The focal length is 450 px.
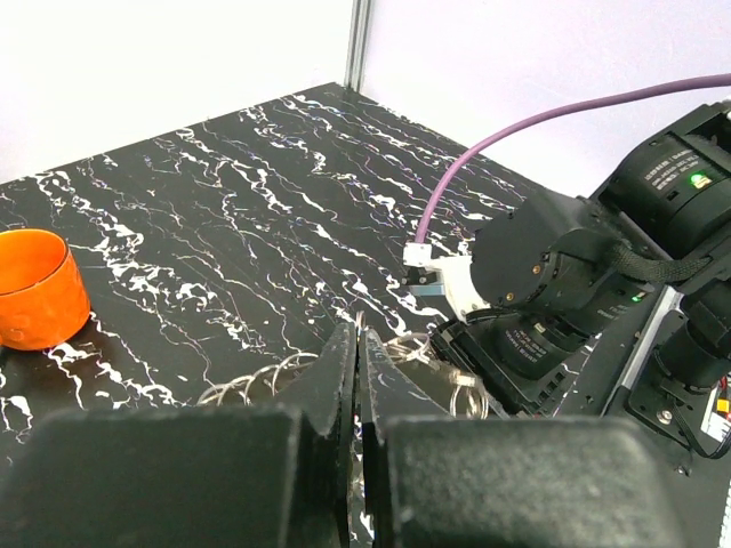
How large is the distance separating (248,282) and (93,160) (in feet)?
1.11

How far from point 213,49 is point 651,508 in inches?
32.66

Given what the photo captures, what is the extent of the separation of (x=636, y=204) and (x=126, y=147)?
2.275 ft

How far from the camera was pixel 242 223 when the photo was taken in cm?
59.4

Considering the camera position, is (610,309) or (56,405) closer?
(610,309)

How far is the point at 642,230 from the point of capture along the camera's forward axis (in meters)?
0.27

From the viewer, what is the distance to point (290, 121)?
808 mm

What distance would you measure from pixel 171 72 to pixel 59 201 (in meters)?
0.26

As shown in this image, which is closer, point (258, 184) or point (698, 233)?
point (698, 233)

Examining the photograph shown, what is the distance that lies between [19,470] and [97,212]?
0.63m

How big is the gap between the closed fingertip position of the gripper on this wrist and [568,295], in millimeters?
155

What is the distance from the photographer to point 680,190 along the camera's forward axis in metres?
0.24

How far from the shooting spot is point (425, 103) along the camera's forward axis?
0.91 m

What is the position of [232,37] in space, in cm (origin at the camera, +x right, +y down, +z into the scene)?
(-22.2, -39.8, 72.9)

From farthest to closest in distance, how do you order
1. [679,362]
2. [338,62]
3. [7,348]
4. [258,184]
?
[338,62], [258,184], [679,362], [7,348]

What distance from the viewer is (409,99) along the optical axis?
3.033 ft

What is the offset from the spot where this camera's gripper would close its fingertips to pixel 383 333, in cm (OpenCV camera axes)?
(2.0, 4.3, 34.8)

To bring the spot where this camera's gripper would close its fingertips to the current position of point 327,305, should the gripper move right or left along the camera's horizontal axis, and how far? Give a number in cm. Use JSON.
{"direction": "left", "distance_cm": 4.4}

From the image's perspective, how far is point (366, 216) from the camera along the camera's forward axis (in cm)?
64.2

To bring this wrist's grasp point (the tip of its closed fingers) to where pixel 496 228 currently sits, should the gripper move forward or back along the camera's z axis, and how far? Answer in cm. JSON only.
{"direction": "forward", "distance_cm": 11.4}

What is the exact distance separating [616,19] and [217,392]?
2.397ft

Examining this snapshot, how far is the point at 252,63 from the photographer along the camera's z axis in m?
0.79

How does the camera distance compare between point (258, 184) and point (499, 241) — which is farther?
point (258, 184)

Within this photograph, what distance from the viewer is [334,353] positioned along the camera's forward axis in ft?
0.36

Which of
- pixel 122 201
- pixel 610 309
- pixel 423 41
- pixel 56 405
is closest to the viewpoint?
pixel 610 309

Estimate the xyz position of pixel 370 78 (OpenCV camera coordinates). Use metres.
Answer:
(0.008, -0.435, 0.964)

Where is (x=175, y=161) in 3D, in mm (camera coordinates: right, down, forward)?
(-291, -177, 672)
